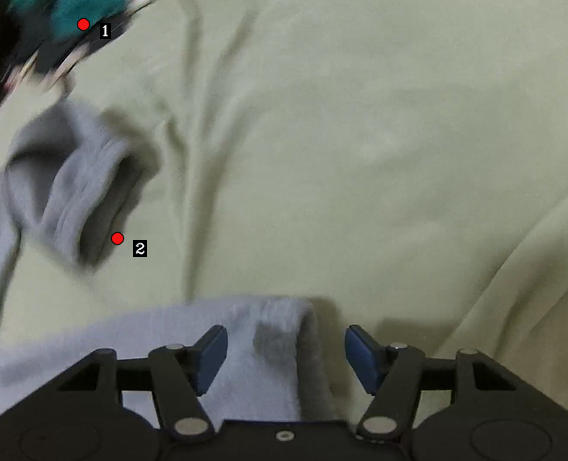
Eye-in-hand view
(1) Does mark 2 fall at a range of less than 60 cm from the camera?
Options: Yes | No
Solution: Yes
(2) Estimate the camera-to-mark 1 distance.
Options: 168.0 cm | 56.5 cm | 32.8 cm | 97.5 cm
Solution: 32.8 cm
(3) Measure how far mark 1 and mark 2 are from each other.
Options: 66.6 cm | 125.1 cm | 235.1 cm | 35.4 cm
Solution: 35.4 cm
